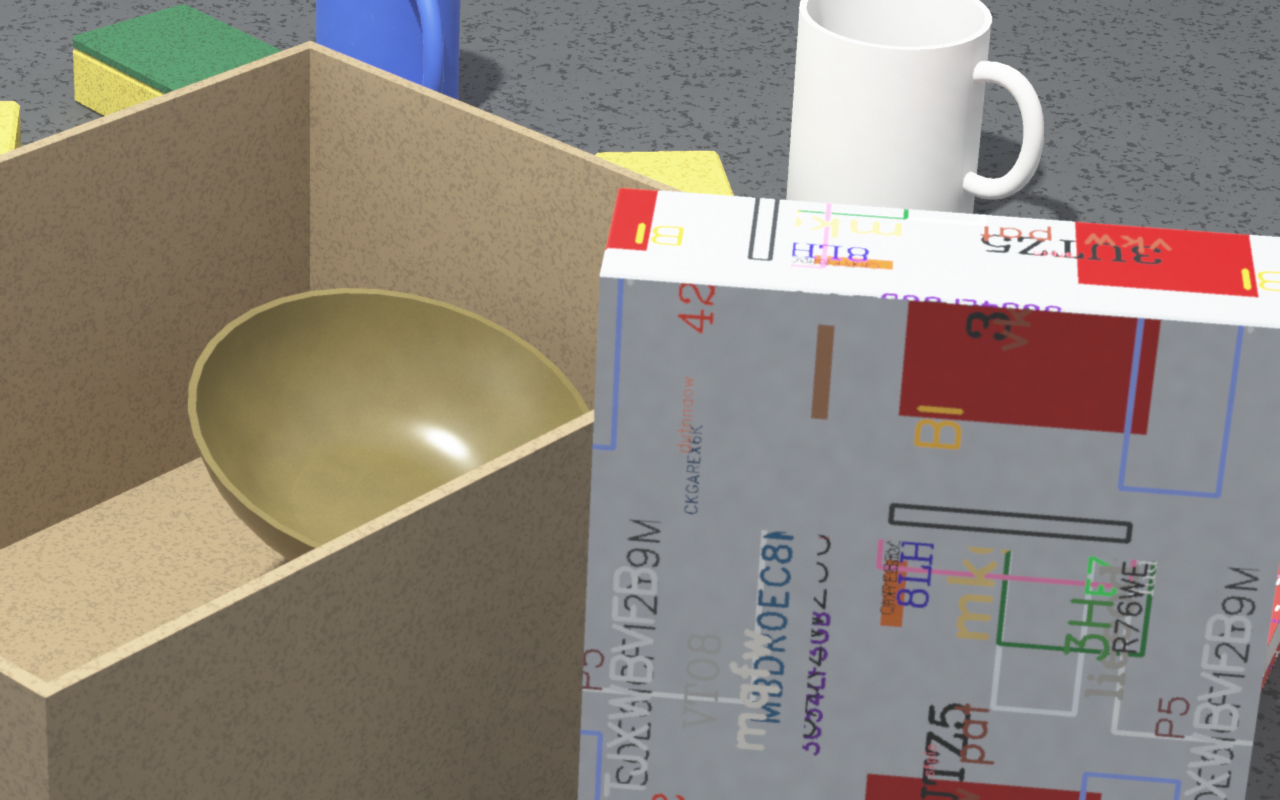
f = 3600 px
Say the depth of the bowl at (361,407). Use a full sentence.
Measured from the camera, the bowl at (361,407) is 1.40m away.

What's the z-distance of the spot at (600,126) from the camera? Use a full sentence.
In this image, the depth of the spot at (600,126) is roughly 1.84m.

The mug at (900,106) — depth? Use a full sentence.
Measured from the camera, the mug at (900,106) is 1.69m away.

